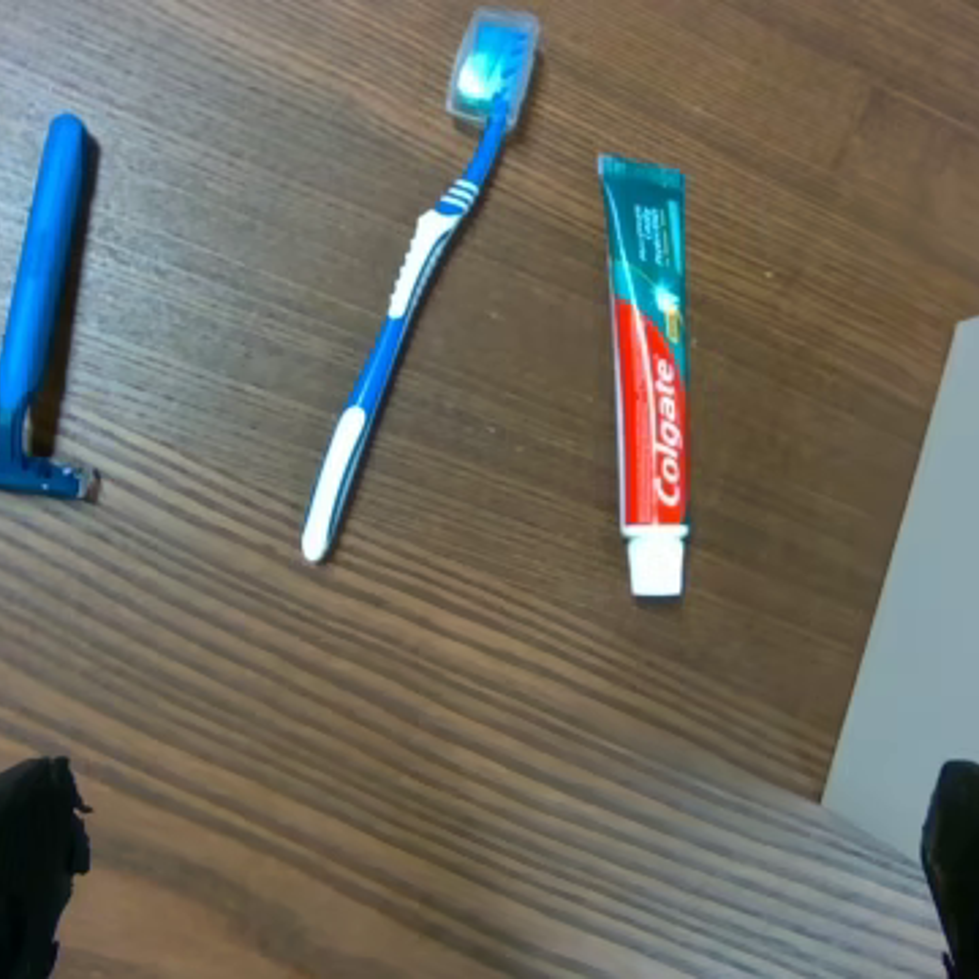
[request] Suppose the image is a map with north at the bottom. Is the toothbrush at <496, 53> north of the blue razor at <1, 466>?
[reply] no
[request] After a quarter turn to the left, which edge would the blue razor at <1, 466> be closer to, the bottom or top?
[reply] bottom
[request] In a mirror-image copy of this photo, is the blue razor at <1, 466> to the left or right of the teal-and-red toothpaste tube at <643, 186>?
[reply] right
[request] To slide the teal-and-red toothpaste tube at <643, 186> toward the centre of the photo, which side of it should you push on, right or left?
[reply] right
